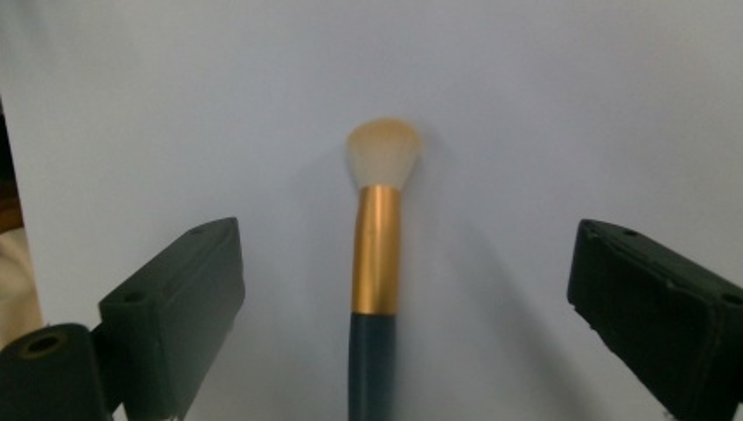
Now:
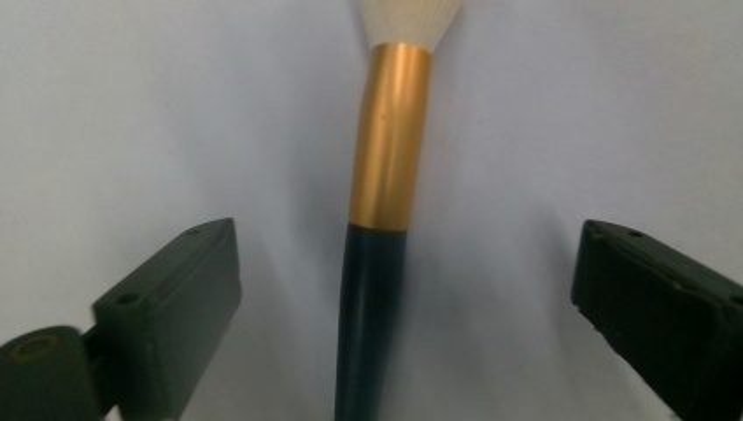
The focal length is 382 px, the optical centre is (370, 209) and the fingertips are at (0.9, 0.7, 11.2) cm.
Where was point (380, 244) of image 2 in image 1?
[375, 328]
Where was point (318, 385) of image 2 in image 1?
out of view
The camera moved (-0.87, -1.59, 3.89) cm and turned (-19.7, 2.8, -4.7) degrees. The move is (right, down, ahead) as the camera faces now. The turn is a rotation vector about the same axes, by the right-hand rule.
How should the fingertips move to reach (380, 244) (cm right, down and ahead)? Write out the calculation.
In image 1: (375, 328)
Lens distortion: small
Corrected for the turn = (375, 328) rotated by (19.7, -2.8, 4.7) degrees = (352, 192)
Disparity in y = 192 - 244 = -52 px
Pixels from centre = 192 - 209 = -17 px
Depth = (focal length × move down - pixels from centre × move ahead) / disparity = (382 × (-1.59) - (-17) × 3.89) / (-52) = (-607.38 - (-66.13)) / (-52) = -541.25 / (-52) = 10.4 cm
Right of the camera = (x - centre x) × depth / focal length = (380 - 370) × 10.4 / 382 = 0.3 cm
Down from the camera = (y - centre y) × depth / focal length = (244 - 209) × 10.4 / 382 = 1.0 cm
Offset = (right, down, depth) - fingertips = (0.3, 1.0, 10.4) - (0.9, 0.7, 11.2) = (-0.6, 0.3, -0.8) cm
Is that point where the fingertips would close? yes
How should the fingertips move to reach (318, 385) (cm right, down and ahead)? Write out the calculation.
In image 1: out of view, so can't triangulate
Estimated depth ≈ 12.1 cm
Right of the camera = (x - centre x) × depth / focal length = (318 - 370) × 12.1 / 382 = -1.6 cm
Down from the camera = (y - centre y) × depth / focal length = (385 - 209) × 12.1 / 382 = 5.6 cm
Offset = (right, down, depth) - fingertips = (-1.6, 5.6, 12.1) - (0.9, 0.7, 11.2) = (-2.5, 4.9, 0.9) cm
Is that point where the fingertips would close? no
